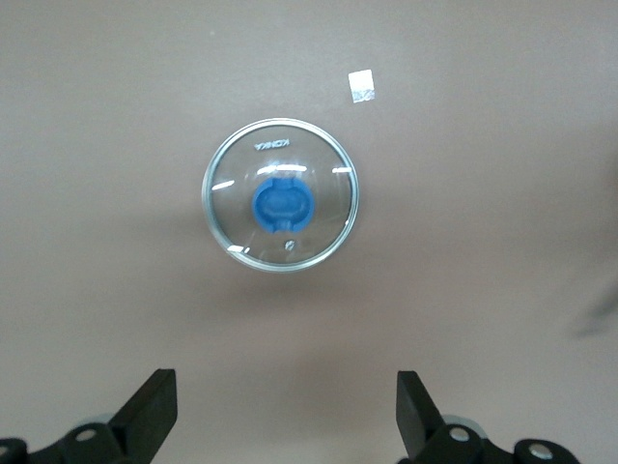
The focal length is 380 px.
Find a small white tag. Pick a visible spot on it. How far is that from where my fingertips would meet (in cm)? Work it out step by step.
Where the fingertips would meet: pixel (288, 377), depth ≈ 16.4 cm
Small white tag: pixel (361, 87), depth ≈ 39.8 cm
Ahead = object depth − fingertip depth = 39.8 − 16.4 = 23.4 cm
Right of the fingertips ≈ 6.3 cm
Down from the fingertips ≈ -22.1 cm
Straight-line distance = √(ahead² + right² + down²) = √(23.4² + 6.3² + (-22.1)²) = 32.8 cm
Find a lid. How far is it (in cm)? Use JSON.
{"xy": [283, 205], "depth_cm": 40.0}
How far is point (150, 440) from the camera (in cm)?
12.6
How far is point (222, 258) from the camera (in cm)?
43.6
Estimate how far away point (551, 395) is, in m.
0.528
